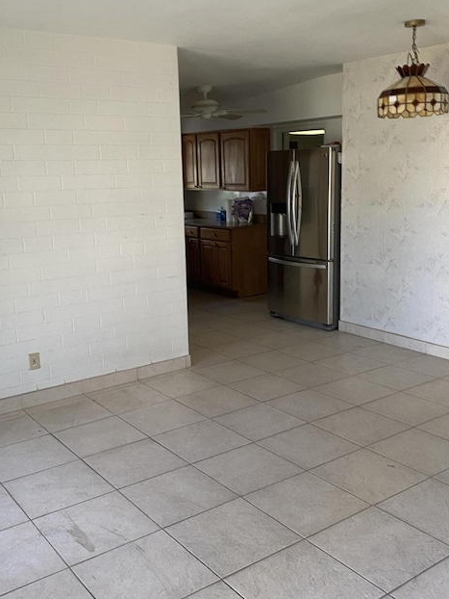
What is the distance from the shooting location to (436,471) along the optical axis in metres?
2.99

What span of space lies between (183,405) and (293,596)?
1896 mm

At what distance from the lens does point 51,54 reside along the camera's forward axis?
3.73 m

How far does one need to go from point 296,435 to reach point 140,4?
250cm

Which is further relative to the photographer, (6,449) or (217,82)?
(217,82)

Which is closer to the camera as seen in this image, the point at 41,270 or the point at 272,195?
the point at 41,270

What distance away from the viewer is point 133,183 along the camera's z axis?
421cm

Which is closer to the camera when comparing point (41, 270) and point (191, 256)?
point (41, 270)

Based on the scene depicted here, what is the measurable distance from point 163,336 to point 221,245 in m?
2.76

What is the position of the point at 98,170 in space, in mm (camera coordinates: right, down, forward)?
(-857, -873, 4037)

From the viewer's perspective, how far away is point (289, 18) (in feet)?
11.4

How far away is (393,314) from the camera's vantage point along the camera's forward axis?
5.14m

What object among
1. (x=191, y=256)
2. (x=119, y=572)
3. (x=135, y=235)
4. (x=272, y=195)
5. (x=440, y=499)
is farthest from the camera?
(x=191, y=256)

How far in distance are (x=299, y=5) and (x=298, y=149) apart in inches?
92.4

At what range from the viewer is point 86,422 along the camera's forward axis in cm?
371

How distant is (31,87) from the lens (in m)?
3.69

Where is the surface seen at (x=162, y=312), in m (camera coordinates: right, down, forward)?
(-0.47, 0.10, 4.51)

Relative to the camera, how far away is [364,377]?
14.5ft

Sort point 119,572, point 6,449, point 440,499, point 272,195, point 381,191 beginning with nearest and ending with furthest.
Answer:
point 119,572 < point 440,499 < point 6,449 < point 381,191 < point 272,195

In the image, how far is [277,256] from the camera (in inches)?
237

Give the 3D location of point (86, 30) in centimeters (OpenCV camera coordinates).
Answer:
(-86, -167, 366)

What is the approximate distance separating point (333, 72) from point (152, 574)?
474cm

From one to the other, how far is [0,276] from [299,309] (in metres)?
3.07
